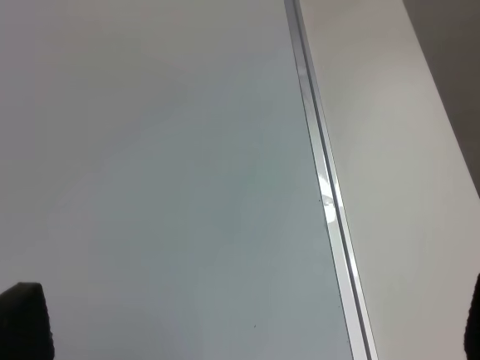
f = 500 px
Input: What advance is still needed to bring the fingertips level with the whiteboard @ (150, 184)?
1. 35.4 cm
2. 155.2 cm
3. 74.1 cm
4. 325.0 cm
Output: 1. 35.4 cm
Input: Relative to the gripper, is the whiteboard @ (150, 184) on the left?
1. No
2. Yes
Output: 2. Yes
